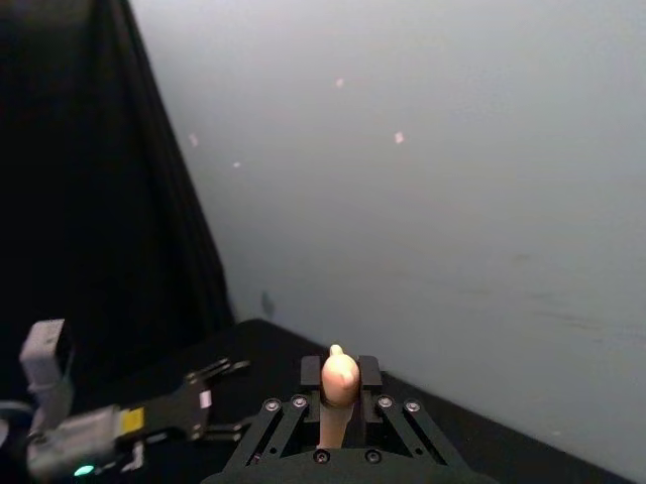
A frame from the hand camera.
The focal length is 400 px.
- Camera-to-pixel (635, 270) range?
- About 32.4 centimeters
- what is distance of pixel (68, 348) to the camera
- About 35.7 centimeters
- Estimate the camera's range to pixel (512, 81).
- About 35.1 centimeters
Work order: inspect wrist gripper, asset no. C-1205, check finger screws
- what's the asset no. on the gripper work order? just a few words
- Asset no. C-1205
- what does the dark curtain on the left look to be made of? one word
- Fabric
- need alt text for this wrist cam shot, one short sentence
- A black gripper holds a beige rounded object, with another robot arm at left and a pale wall behind.
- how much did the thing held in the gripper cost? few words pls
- Can't tell from the photo
